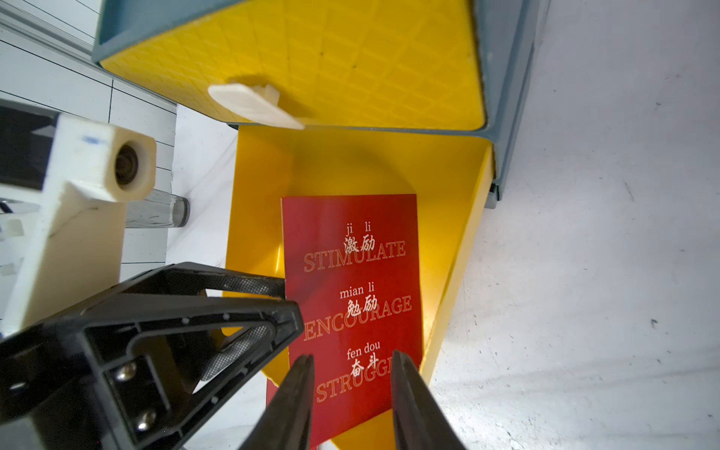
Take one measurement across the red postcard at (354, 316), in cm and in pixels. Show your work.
Actual size ≈ 12.7 cm
Edges: (348, 196), (360, 423)
Apparent size = √((360 − 348)² + (423 − 196)²) = 227 px
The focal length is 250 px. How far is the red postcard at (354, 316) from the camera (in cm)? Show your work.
Distance from the camera = focal length × actual size ÷ apparent size = 250 × 12.7 ÷ 227 = 14.0 cm
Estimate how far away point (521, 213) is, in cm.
21.6
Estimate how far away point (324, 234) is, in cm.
14.1
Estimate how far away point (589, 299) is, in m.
0.188
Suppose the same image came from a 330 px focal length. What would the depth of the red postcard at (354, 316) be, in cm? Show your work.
Distance from the camera = focal length × actual size ÷ apparent size = 330 × 12.7 ÷ 227 = 18.5 cm
